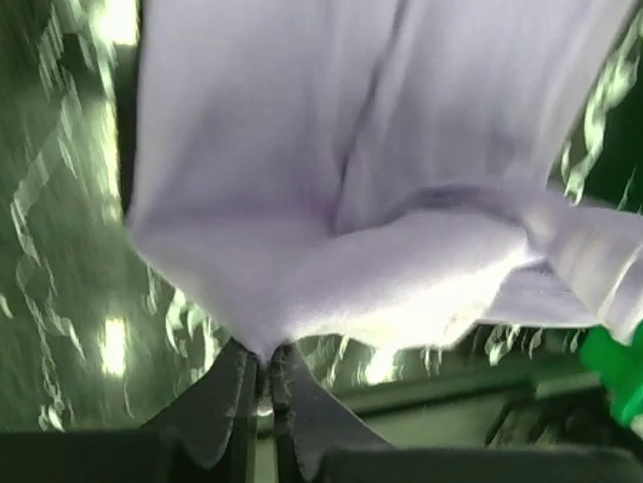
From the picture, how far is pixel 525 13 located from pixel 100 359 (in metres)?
0.251

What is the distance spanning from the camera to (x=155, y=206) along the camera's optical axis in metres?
0.224

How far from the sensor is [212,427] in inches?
3.18

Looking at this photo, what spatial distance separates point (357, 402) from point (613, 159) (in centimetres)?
21.7

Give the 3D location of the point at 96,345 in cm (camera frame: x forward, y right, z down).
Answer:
(25.4, -10.7, 4.9)

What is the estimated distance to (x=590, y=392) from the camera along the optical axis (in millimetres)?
498

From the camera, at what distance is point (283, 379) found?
0.342 feet

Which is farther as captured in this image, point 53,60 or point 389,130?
point 389,130

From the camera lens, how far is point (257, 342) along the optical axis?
0.130 m

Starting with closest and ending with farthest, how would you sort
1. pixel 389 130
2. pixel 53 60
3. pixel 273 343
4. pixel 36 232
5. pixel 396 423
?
pixel 273 343 < pixel 53 60 < pixel 36 232 < pixel 389 130 < pixel 396 423

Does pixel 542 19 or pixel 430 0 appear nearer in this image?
pixel 430 0

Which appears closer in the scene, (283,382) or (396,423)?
(283,382)

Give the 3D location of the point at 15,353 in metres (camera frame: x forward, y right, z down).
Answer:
(0.237, -0.138, 0.051)

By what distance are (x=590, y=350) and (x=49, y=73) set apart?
1.396 ft

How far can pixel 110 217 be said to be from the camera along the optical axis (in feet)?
0.735

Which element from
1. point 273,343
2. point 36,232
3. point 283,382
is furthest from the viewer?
point 36,232

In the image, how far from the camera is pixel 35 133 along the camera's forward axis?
0.194 m

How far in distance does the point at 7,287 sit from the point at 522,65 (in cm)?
25.0

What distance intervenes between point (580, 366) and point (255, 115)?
0.385 meters

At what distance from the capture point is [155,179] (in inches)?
8.61

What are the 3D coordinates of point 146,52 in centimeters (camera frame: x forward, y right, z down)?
(19.6, -6.2, -6.7)

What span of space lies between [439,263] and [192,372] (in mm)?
172

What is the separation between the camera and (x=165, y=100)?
0.206 metres
